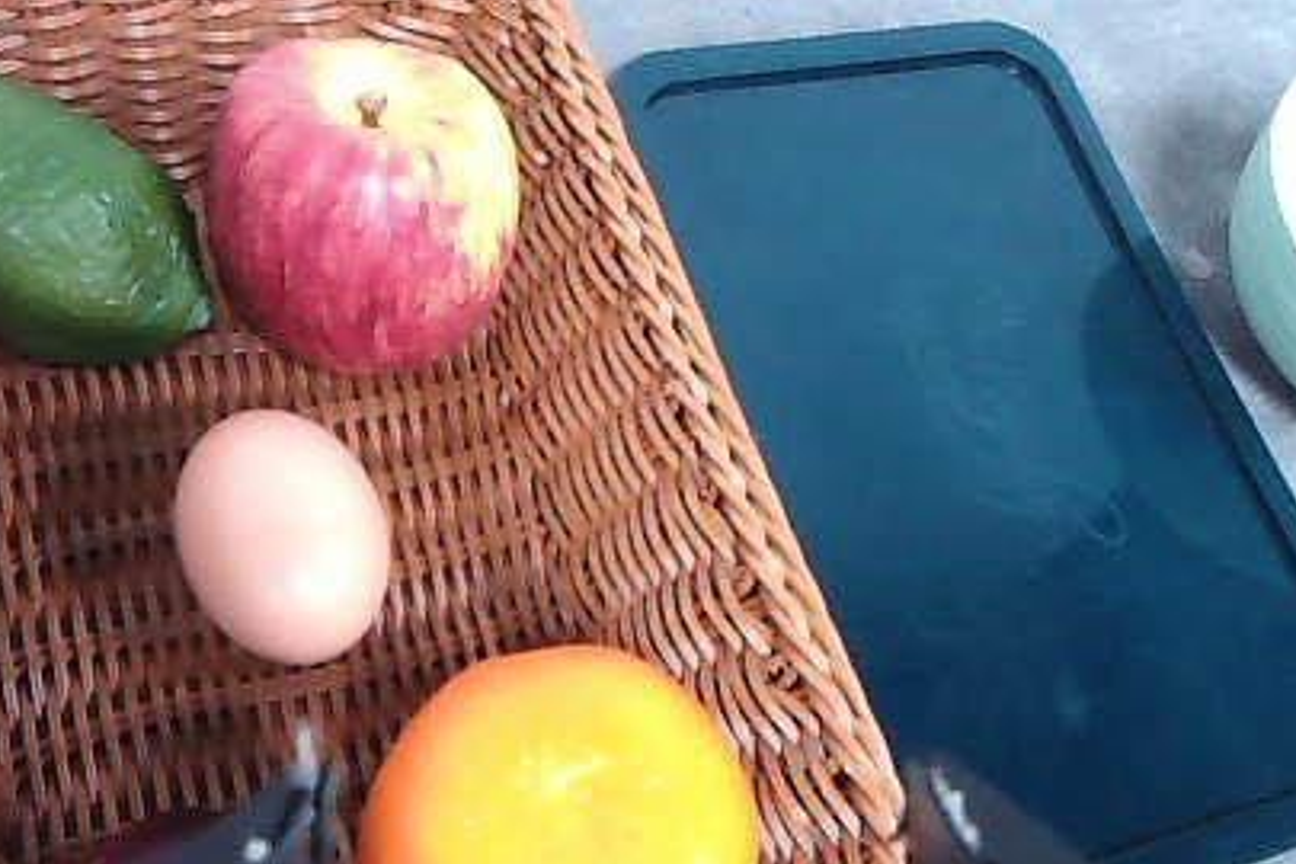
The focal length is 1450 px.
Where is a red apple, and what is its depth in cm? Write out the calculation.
Position in the image: (363, 206)
Opposite edges: (363, 40), (363, 369)
Span in the image = 369 − 40 = 329 px
Actual span ≈ 7.6 cm
Distance from the camera = focal length × actual span / span in the image = 1450 × 7.6 / 329 = 33.5 cm
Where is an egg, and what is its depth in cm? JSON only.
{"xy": [280, 529], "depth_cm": 29.9}
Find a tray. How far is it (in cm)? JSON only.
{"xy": [1009, 462], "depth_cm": 41.5}
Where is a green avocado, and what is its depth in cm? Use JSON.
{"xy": [20, 212], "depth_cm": 30.5}
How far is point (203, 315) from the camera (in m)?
0.33
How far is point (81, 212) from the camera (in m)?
0.31
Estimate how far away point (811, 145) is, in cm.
45.0
